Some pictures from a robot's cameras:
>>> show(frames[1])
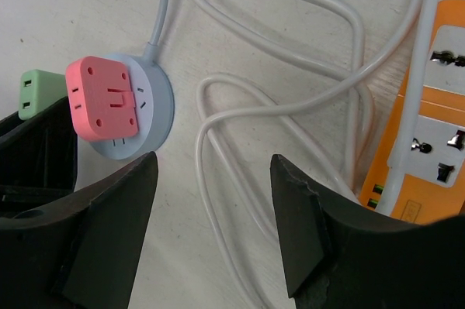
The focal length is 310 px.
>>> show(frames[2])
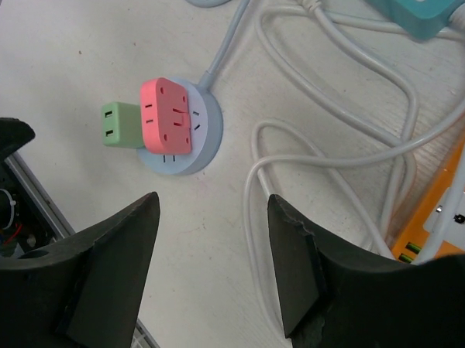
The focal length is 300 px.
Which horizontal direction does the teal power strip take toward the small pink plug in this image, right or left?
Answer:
left
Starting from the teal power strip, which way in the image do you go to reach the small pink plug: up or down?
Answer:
down
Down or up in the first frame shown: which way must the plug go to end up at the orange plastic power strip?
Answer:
down
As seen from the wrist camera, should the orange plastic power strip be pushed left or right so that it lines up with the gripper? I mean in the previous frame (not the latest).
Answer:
left
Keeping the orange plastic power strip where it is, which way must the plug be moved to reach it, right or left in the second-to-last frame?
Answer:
right
